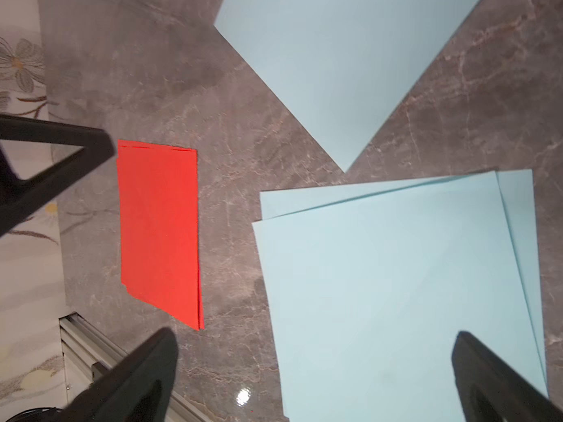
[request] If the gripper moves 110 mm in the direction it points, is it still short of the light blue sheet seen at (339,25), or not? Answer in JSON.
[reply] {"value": true}
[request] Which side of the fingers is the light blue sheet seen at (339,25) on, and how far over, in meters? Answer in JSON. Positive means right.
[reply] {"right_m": 0.02}
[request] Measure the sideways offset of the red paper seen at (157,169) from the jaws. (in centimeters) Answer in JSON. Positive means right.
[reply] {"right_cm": -19}
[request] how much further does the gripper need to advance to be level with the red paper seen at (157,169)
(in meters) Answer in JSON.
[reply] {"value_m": 0.25}
